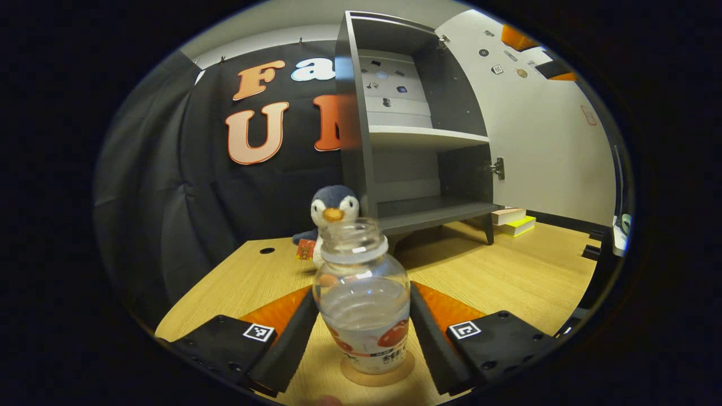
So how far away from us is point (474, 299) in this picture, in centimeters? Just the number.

22.9

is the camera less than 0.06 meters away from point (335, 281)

no

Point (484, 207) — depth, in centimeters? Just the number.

37.3

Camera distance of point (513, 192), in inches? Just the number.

12.1

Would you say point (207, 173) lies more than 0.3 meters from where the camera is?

yes

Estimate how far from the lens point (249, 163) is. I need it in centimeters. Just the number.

62.1

